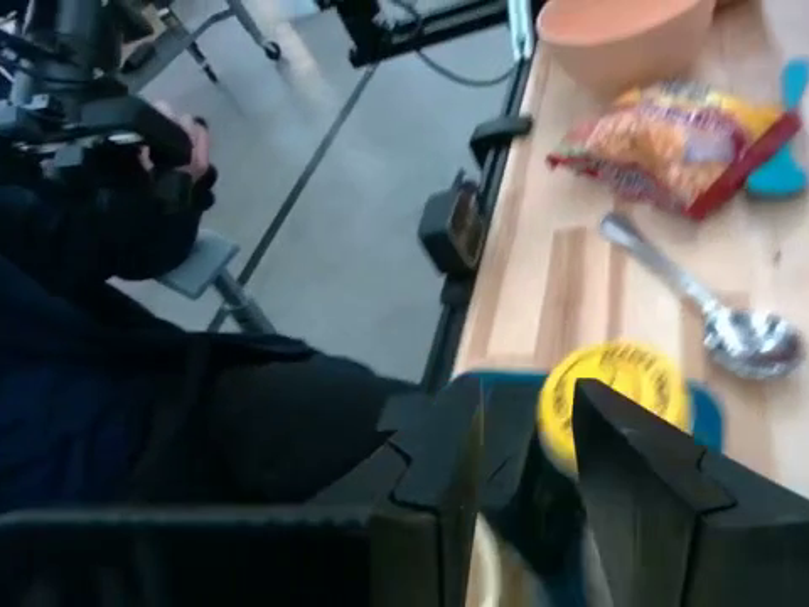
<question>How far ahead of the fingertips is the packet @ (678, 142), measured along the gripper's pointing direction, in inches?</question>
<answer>10.6 inches</answer>
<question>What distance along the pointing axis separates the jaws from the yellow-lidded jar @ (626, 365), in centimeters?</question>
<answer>7.1 centimeters</answer>
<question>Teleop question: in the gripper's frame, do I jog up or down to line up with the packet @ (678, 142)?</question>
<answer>up</answer>
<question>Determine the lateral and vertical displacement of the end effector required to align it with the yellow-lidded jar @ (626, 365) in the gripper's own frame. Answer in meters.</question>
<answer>right: 0.039 meters, down: 0.028 meters</answer>
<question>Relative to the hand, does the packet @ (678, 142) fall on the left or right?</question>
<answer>right</answer>
